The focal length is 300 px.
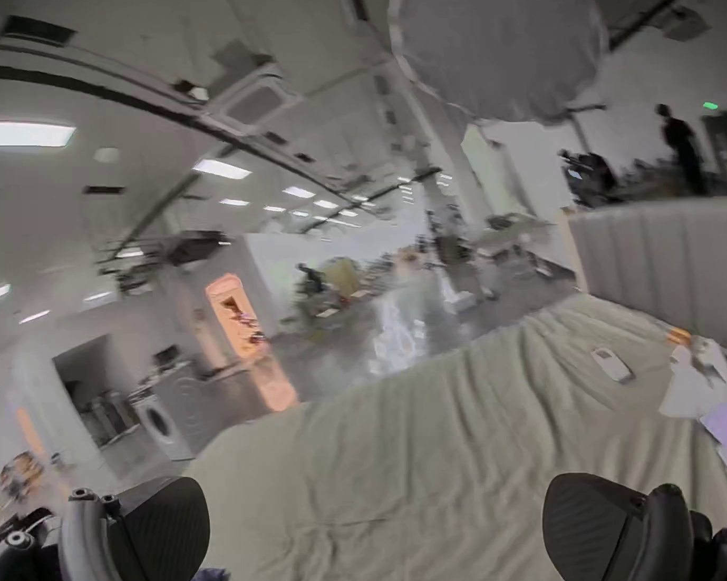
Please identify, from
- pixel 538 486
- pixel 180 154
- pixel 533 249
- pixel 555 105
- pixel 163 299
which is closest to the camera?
pixel 538 486

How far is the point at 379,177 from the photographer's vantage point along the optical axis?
7.732m

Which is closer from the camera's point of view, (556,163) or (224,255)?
(556,163)

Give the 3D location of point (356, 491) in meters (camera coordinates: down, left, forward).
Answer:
(0.466, 0.020, 0.590)

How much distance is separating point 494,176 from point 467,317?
7.018 feet

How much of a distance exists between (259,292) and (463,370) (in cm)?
729.2

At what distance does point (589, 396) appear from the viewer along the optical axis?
1.721ft

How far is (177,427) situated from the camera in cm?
223.6

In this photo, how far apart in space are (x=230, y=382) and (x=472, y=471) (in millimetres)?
6093

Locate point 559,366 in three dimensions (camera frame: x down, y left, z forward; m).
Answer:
(0.196, -0.550, 0.700)

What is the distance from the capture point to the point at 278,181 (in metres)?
7.749

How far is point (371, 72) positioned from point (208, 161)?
4364mm

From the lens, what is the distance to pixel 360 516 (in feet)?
1.652

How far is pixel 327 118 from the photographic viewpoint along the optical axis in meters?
7.177

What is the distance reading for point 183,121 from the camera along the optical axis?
3.003 metres

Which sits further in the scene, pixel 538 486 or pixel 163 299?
pixel 163 299

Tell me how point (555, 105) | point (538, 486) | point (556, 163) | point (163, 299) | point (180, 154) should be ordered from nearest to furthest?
point (538, 486)
point (555, 105)
point (556, 163)
point (180, 154)
point (163, 299)

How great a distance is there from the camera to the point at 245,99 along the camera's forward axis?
2877mm

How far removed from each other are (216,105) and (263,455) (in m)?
3.463

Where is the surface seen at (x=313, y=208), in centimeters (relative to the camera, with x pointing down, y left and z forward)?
(-224.9, 136.2, 798.3)

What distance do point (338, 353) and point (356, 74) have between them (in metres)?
6.125

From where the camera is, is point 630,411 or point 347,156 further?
point 347,156

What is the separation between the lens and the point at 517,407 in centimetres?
63.1
